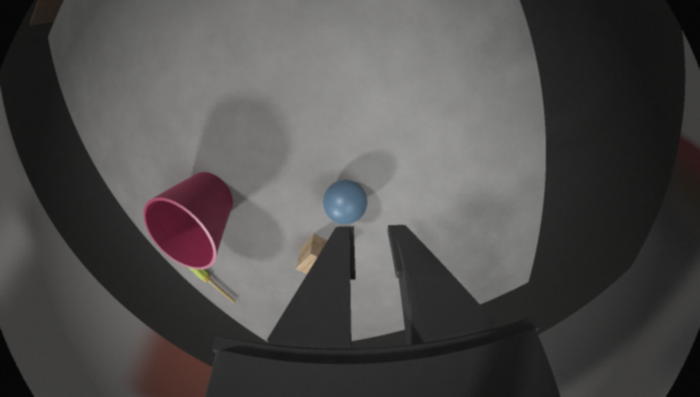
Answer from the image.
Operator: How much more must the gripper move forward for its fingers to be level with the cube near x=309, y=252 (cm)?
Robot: 8.1
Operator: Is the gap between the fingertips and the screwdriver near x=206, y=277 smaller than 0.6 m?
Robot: Yes.
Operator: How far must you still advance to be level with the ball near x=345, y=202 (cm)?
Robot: 7.5
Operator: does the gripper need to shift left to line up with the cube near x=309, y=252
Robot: Yes.
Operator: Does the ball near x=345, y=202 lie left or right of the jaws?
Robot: left
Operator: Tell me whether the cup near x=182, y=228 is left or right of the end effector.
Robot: left
